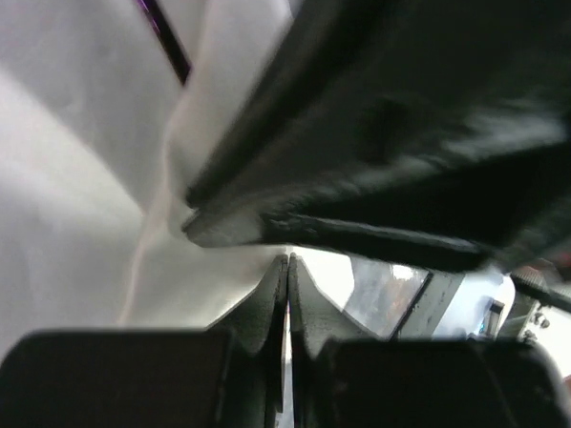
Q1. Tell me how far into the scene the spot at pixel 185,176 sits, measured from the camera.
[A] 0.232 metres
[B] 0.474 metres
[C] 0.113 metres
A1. C

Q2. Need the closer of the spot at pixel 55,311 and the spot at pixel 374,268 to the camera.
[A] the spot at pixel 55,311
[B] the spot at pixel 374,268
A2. A

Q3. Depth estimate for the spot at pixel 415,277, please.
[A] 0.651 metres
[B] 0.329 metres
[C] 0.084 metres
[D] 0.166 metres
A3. B

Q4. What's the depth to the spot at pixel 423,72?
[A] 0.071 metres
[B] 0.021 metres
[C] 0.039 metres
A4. C

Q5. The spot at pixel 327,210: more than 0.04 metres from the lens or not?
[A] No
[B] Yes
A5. B

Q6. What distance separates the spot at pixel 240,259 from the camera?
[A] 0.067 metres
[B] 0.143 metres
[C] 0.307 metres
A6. B

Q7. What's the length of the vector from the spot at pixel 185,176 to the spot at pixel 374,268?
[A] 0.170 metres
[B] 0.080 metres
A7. A

